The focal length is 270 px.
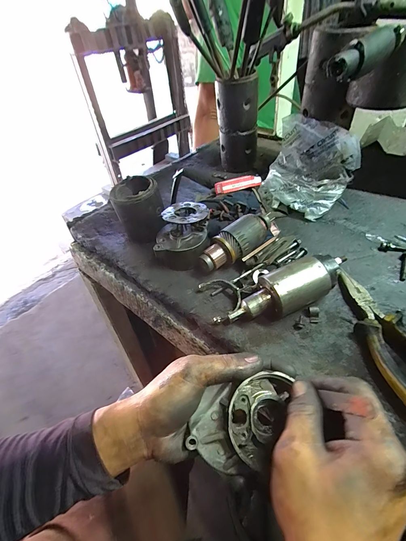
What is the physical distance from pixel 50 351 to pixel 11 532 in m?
1.240

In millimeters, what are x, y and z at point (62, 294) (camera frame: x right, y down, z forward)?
(-835, 142, 1571)

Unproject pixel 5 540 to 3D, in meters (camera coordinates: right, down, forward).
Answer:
(-0.172, 0.235, 0.230)

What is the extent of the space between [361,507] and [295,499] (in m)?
0.035

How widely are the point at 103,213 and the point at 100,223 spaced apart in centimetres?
3.4

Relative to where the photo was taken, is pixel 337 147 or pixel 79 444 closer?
pixel 79 444

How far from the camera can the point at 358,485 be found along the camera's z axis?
0.488 ft

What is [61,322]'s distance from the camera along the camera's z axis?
1429mm

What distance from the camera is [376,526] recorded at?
14.4 centimetres

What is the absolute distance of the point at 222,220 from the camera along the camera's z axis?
464mm

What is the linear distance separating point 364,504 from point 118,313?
1.741 ft

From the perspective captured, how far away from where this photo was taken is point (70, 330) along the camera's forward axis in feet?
4.555

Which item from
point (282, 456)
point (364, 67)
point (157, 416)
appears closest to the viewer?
point (282, 456)

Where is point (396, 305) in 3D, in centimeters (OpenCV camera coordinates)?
(23.9, 4.3, 32.7)

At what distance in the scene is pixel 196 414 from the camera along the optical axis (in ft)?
0.790

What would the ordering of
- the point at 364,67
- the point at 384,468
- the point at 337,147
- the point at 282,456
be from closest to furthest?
the point at 384,468, the point at 282,456, the point at 364,67, the point at 337,147

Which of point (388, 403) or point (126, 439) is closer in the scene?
point (126, 439)

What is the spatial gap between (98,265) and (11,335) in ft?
4.223

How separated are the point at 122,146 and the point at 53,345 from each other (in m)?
1.950

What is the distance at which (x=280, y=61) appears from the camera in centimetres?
54.8

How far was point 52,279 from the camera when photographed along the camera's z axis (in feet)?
6.873

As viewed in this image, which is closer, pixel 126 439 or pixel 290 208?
pixel 126 439

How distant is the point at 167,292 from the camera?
381 millimetres
